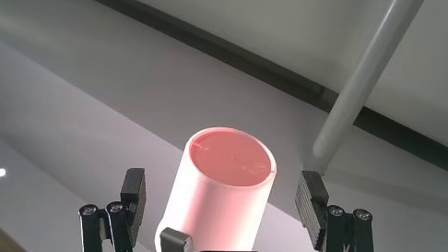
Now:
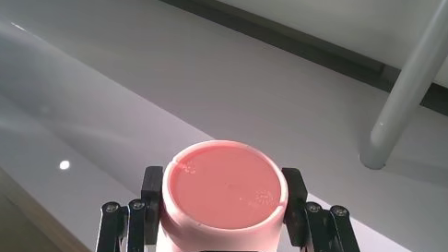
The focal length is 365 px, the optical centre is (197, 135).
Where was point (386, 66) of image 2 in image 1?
[326, 89]
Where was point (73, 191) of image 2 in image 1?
[15, 197]
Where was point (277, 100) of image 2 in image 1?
[230, 113]
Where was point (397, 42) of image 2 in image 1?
[336, 68]
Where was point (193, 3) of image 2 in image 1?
[151, 16]
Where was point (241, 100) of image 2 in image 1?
[198, 111]
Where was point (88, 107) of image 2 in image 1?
[40, 110]
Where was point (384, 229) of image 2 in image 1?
hidden
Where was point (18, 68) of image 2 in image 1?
out of view
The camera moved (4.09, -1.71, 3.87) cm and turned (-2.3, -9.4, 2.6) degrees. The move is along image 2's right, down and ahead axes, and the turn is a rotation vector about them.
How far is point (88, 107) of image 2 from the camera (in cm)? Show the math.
Same point in image 1: (40, 110)
Lens distortion: small
With the camera's turn undone = (40, 110) rotated by (2.3, 9.4, -2.6) degrees = (105, 102)
Parallax in x = 105 - 88 = 17 px
Pixels from centre = 105 - 197 = -92 px
Depth = (focal length · move right - pixels from centre · move ahead) / parallax = (365 · 4.09 - (-92) · 3.87) / 17 = (1492.85 - (-356.04)) / 17 = 1848.89 / 17 = 108.8 cm
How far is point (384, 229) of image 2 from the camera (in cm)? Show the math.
Same point in image 1: hidden, so can't triangulate
Estimated depth ≈ 59.3 cm
